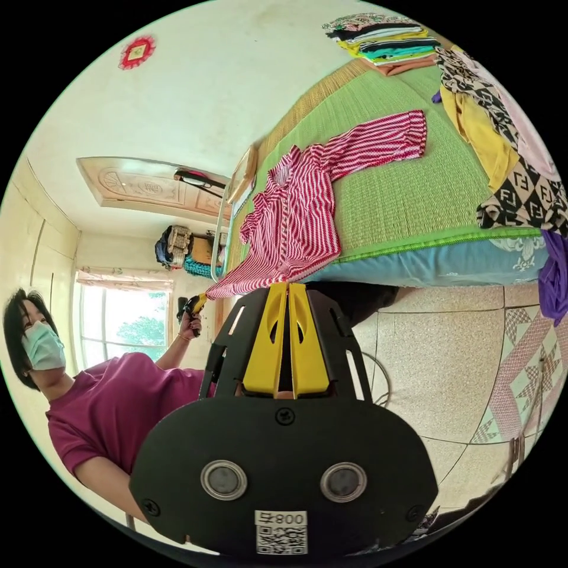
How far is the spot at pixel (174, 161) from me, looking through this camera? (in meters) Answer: about 1.20 metres
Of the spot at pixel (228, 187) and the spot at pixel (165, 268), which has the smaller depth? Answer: the spot at pixel (228, 187)
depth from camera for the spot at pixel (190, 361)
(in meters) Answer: about 3.40 metres
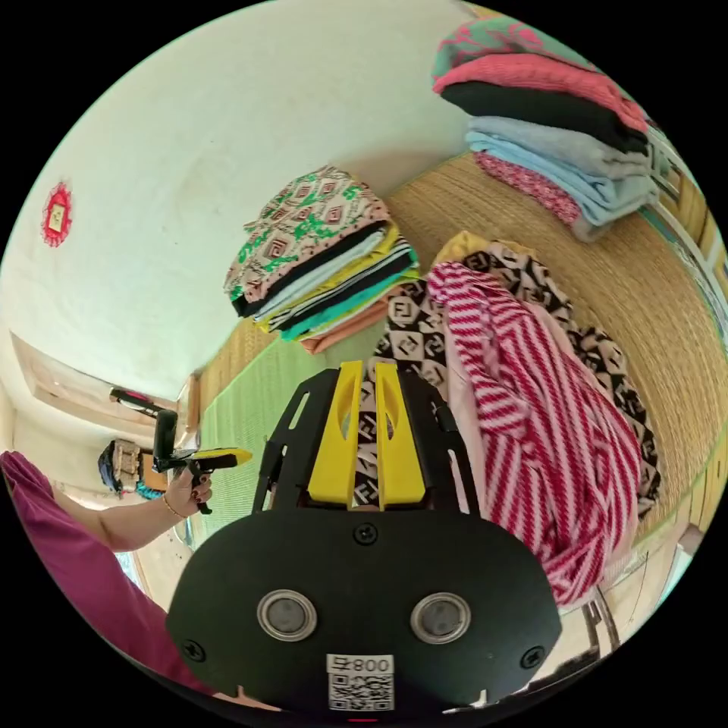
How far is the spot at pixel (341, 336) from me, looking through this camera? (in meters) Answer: about 0.59 metres
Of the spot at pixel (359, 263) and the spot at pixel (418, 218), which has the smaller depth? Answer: the spot at pixel (359, 263)
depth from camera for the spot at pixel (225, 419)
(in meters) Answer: about 1.02 metres
